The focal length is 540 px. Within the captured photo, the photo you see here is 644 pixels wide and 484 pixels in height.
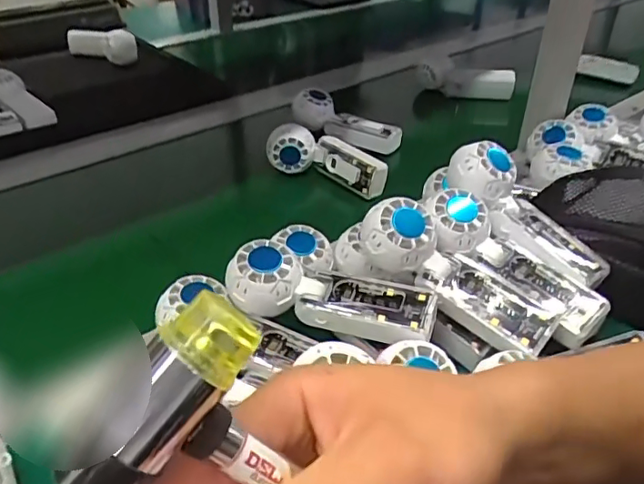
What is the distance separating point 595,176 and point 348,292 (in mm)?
279

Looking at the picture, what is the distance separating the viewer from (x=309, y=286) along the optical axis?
17.50 inches

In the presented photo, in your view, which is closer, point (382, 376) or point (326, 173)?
point (382, 376)

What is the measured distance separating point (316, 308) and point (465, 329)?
0.403 ft

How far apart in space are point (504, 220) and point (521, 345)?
0.131 metres

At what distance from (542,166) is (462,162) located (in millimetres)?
146

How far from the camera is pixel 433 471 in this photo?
15.5 cm

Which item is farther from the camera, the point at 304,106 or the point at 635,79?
the point at 635,79

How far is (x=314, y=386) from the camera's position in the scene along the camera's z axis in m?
0.180

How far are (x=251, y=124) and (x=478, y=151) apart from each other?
430mm

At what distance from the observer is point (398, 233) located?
0.434 m

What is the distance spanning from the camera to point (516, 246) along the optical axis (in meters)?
0.471

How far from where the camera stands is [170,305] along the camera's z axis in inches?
16.92

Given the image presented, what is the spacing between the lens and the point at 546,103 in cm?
76.9

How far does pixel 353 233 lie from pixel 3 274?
448 millimetres

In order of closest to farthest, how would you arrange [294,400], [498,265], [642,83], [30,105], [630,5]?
1. [294,400]
2. [498,265]
3. [30,105]
4. [642,83]
5. [630,5]

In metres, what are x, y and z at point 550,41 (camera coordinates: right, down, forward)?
(0.281, -0.246, 0.666)

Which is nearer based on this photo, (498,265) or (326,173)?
(498,265)

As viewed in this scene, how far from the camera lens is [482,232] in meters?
0.473

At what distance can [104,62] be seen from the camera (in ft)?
3.116

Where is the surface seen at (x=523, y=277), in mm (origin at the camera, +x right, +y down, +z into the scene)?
(167, 30, 450)

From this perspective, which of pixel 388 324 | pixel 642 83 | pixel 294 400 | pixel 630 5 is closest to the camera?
pixel 294 400

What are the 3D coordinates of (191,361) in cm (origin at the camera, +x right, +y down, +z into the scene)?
(-3.3, 3.1, 13.9)
